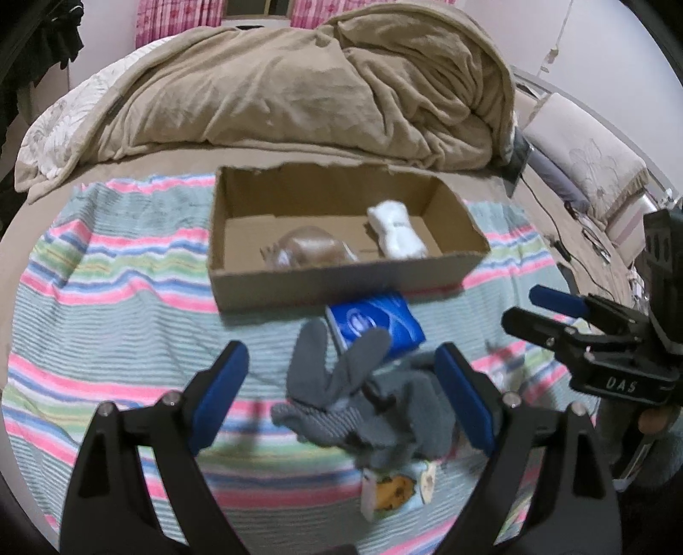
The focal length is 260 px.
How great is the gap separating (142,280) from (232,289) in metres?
0.101

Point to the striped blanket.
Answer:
(107, 273)

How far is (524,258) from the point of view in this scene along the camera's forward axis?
35.3 centimetres

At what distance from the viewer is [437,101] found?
0.414 m

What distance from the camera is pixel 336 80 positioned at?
36.7 centimetres

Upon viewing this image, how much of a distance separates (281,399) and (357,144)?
43.9cm

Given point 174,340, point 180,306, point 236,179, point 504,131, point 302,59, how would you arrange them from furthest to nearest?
point 504,131, point 302,59, point 236,179, point 180,306, point 174,340

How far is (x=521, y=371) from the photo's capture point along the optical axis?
0.226m

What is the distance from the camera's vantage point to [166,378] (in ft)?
0.468

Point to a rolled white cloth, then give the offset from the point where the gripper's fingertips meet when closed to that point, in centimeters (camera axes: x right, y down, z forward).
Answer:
(397, 235), offset (5.7, -7.6, 12.3)

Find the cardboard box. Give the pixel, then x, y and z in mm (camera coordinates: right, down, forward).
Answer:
(342, 282), at (1, 4, 194)

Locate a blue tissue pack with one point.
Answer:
[377, 321]

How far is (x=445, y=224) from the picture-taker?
0.287 m

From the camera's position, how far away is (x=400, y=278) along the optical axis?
8.48 inches

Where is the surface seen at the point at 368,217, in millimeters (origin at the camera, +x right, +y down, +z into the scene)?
(30, -65, 277)

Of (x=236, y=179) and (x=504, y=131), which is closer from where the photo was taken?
(x=236, y=179)

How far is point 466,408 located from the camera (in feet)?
0.250

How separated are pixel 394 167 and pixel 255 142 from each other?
26.9 centimetres

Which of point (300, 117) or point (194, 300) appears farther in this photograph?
point (300, 117)

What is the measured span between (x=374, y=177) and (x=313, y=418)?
0.235m

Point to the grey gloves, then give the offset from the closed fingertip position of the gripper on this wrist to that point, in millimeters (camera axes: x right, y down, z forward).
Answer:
[363,397], offset (17, 51, 42)

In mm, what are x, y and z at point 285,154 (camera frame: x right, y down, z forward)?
(-95, -213, 415)
